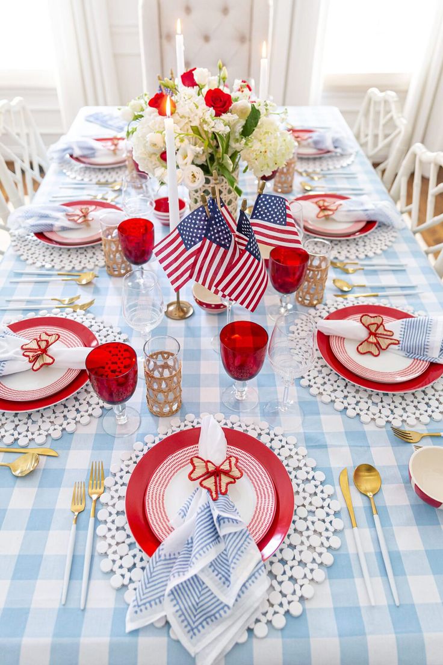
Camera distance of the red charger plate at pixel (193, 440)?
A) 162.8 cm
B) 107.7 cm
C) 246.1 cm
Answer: B
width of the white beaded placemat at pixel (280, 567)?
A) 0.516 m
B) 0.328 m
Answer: B
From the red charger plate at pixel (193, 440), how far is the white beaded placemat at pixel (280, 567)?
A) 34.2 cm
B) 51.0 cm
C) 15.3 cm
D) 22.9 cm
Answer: D
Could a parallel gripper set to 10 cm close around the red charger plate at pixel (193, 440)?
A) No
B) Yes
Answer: A
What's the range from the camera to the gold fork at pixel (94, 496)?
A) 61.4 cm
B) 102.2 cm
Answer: B
